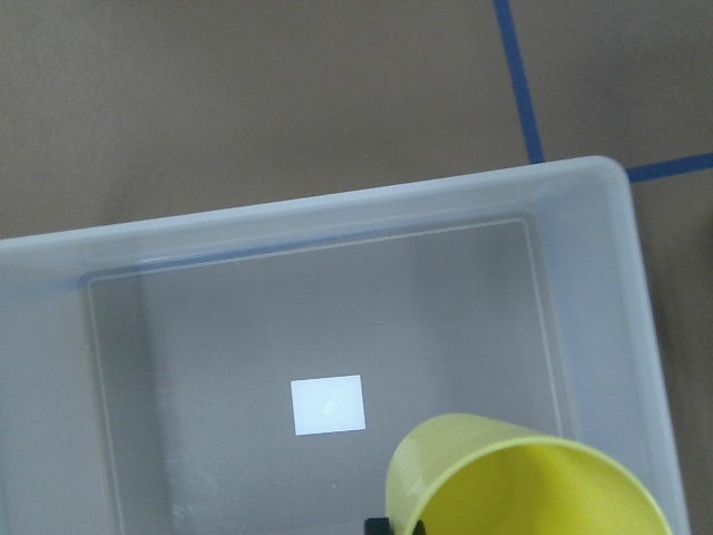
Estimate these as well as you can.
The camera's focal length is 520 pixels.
how far apart the spot at pixel 228,47 and the spot at pixel 382,254
Measure in m. Digits only.
0.168

What's the distance from my viewpoint to the spot at pixel 300,485, in m? Digits only.
0.328

Report the depth value at the spot at pixel 228,47. Measure in m. Digits only.
0.336

how far away is the spot at pixel 382,254 from the camera in this shot
Measure in m. Digits only.
0.332

